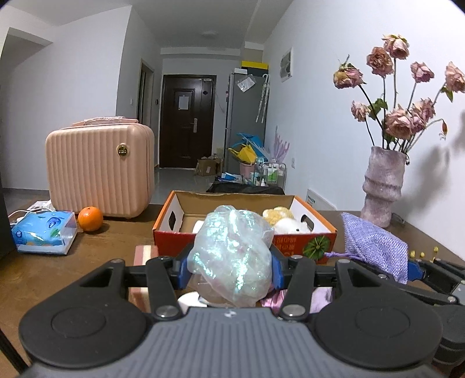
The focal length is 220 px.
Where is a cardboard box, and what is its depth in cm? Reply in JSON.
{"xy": [184, 208], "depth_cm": 55.6}
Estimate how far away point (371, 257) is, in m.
0.147
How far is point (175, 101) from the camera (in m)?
4.369
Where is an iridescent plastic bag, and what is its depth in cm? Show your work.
Position in the image: (230, 253)
Edge pixels: (193, 247), (271, 264)
Span in pixels = sqrt((271 - 193)^2 + (264 - 247)^2) = 80 px
Physical span ≈ 4.4 cm
Distance = focal length * physical span / span in pixels = 220 * 4.4 / 80 = 12.1 cm
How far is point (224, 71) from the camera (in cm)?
421.0
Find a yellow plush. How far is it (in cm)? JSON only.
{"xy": [273, 215], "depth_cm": 46.7}
